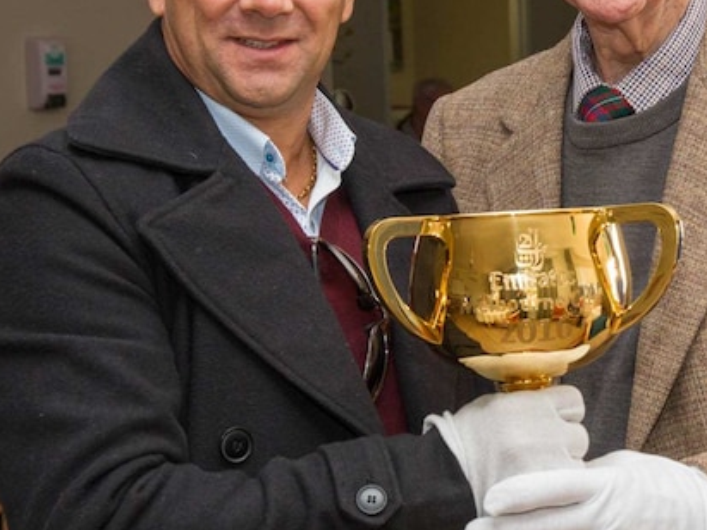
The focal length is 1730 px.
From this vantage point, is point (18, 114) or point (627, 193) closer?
point (627, 193)

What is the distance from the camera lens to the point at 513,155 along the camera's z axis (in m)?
1.78

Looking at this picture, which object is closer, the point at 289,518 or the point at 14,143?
the point at 289,518

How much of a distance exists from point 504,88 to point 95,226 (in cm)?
64

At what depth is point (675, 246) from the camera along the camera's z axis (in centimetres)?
128

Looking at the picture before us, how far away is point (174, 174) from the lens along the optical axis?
4.74ft

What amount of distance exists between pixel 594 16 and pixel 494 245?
490mm

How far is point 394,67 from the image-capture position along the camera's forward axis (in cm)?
1112

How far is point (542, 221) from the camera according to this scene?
4.19 ft

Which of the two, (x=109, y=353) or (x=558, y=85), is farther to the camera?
(x=558, y=85)

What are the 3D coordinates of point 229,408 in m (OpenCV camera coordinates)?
(-0.10, 0.12, 1.41)

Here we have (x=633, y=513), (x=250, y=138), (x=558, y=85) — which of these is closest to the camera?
(x=633, y=513)

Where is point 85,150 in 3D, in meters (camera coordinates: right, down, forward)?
(-0.22, -0.09, 1.41)

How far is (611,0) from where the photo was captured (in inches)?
64.8

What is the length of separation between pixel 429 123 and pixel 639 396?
527 mm

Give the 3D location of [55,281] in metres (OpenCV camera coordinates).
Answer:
(-0.23, 0.01, 1.34)

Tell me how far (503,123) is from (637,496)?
2.16 ft

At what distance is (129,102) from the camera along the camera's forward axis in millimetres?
1481

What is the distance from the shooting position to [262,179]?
1.55 meters

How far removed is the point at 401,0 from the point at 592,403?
31.9 feet

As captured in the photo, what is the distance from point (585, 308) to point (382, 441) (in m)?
0.20

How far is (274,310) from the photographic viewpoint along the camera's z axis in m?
1.43

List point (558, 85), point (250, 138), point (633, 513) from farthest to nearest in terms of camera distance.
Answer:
point (558, 85)
point (250, 138)
point (633, 513)
